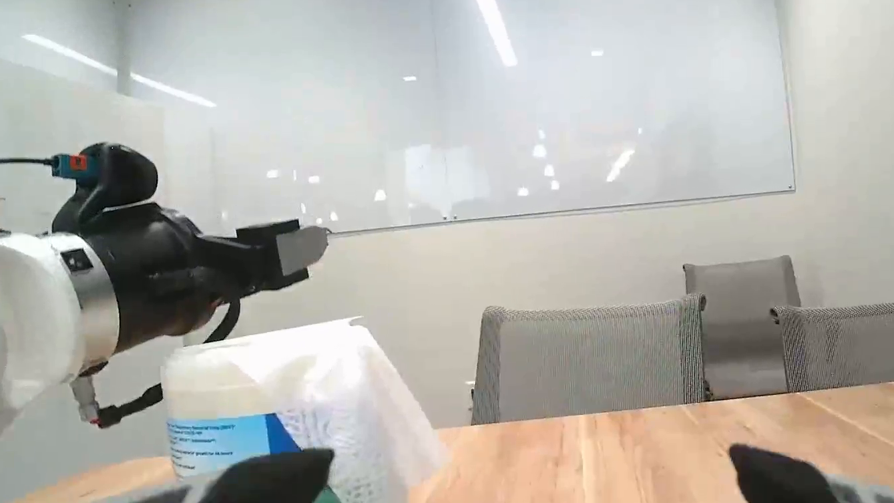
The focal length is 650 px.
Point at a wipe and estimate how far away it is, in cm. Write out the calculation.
Location: (326, 382)
Edges: (225, 341), (424, 478)
Size in the image = sqrt((424 - 225)^2 + (478 - 341)^2) = 242 px
Real size ≈ 11.7 cm
Distance = focal length * real size / size in the image = 650 * 11.7 / 242 = 31.4 cm
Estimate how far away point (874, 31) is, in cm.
186.7
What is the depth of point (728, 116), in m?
2.700
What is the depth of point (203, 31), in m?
2.887
